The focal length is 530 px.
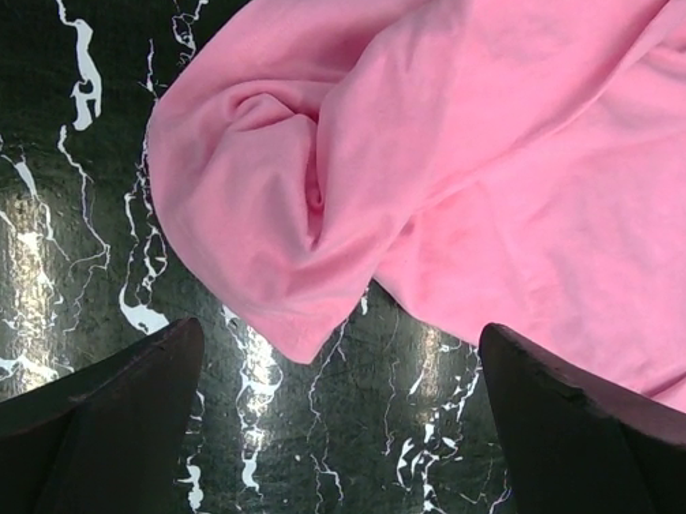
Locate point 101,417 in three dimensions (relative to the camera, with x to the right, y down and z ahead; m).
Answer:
(-0.040, 0.027, 0.087)

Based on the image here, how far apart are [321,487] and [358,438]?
4.0 cm

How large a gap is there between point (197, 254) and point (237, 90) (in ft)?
0.281

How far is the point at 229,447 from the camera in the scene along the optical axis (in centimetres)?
31.8

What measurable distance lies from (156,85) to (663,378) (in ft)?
1.417

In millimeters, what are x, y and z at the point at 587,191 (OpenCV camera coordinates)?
(170, -45, 368)

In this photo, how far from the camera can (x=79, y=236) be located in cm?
27.3

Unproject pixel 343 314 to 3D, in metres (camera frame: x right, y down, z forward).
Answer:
(0.000, 0.032, 0.301)

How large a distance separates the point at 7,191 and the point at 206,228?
3.87 inches

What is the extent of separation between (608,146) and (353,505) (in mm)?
299

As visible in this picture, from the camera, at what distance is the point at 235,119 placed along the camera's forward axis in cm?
27.0

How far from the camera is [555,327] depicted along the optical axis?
1.245 ft

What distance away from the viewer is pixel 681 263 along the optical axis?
41.4 cm

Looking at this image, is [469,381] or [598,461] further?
[469,381]

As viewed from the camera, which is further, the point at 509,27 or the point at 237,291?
the point at 509,27

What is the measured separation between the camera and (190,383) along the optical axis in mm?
136

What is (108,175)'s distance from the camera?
0.895ft

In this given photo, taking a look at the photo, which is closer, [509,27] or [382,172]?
[382,172]

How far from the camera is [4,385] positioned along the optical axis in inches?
10.71

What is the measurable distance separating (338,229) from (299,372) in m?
0.114

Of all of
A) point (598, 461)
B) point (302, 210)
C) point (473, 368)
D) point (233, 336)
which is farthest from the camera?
point (473, 368)

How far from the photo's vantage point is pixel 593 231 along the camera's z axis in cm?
37.6

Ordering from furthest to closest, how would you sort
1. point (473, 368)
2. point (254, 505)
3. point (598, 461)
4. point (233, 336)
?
1. point (473, 368)
2. point (254, 505)
3. point (233, 336)
4. point (598, 461)
